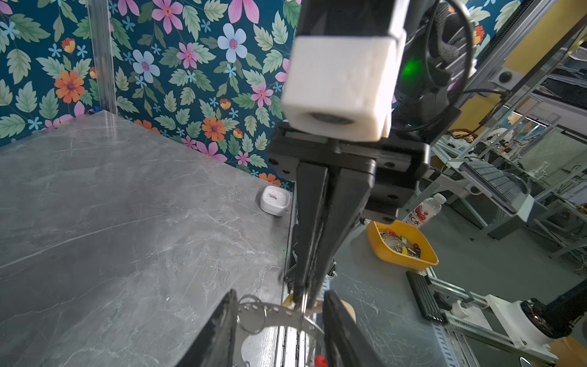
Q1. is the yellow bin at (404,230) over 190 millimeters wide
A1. Yes.

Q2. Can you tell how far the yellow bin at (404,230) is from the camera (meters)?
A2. 0.804 meters.

